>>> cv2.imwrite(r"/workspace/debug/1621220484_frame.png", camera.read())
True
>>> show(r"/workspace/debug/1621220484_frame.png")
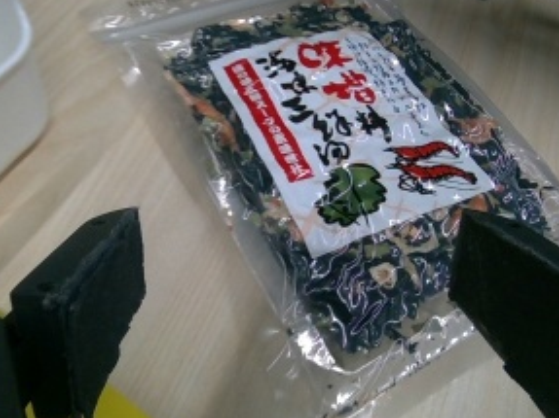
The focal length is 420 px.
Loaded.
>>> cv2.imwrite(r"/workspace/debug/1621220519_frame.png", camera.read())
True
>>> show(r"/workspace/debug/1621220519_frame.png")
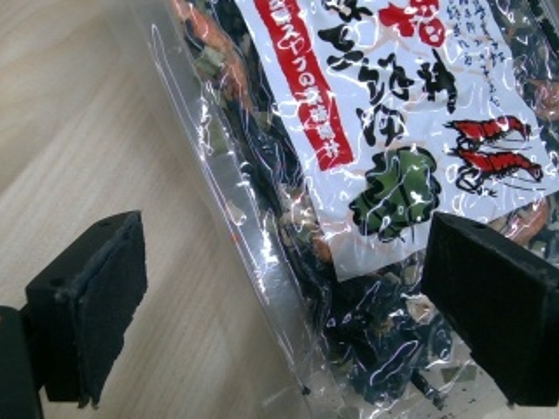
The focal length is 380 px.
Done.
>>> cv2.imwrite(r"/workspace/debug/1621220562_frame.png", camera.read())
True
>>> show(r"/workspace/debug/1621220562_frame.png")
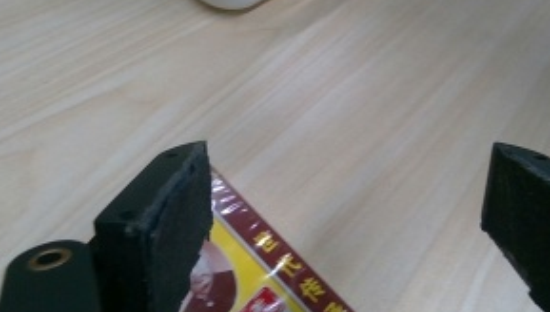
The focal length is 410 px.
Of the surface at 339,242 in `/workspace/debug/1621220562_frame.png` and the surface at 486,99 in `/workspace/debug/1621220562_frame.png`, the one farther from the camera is the surface at 486,99 in `/workspace/debug/1621220562_frame.png`.
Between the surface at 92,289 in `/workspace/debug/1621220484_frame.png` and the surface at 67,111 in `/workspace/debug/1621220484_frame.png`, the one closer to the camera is the surface at 92,289 in `/workspace/debug/1621220484_frame.png`.
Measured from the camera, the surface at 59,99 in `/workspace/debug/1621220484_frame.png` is 20.4 centimeters away.
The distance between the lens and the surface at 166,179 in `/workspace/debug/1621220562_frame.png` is 8.1 centimeters.
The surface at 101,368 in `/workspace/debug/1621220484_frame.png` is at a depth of 7.1 centimeters.
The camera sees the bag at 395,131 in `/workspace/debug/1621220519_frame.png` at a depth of 12.5 centimeters.
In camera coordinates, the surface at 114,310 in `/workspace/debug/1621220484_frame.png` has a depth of 7.6 centimeters.
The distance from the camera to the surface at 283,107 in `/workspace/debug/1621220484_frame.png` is 20.2 centimeters.
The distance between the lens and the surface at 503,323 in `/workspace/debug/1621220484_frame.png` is 8.2 centimeters.
